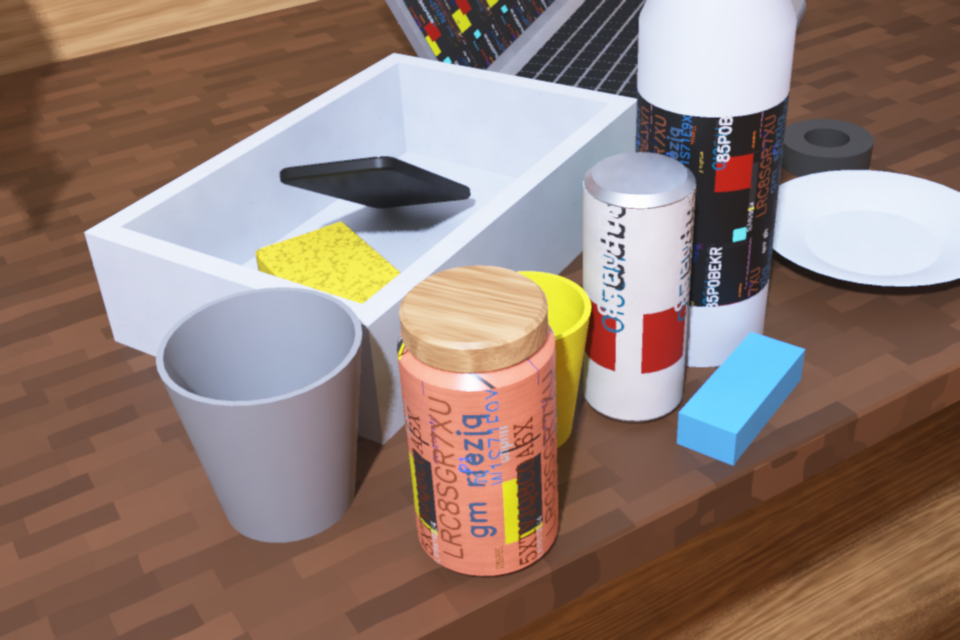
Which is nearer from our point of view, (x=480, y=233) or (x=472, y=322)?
(x=472, y=322)

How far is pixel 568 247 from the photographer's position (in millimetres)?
723

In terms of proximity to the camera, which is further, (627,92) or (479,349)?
(627,92)

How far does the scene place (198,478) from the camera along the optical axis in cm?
57.7

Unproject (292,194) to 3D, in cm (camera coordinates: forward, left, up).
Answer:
(76.9, 12.7, 8.5)

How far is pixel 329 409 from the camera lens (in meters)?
0.50

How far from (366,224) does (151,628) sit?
0.35 meters

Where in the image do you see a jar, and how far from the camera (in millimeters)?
[480, 418], 454 millimeters

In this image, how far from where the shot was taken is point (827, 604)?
136.1cm

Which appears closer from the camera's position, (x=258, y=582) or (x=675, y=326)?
(x=258, y=582)

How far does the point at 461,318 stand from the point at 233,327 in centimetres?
14.7

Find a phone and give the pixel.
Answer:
(375, 182)

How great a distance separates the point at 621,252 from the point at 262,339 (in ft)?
0.59

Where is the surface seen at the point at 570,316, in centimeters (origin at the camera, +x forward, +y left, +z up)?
(57.5, -4.6, 0.2)

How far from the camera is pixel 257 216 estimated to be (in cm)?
74.4

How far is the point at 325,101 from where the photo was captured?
0.78 m

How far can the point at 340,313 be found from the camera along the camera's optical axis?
53.3 centimetres

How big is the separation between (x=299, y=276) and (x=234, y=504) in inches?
6.60

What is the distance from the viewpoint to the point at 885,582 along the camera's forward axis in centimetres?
138.5
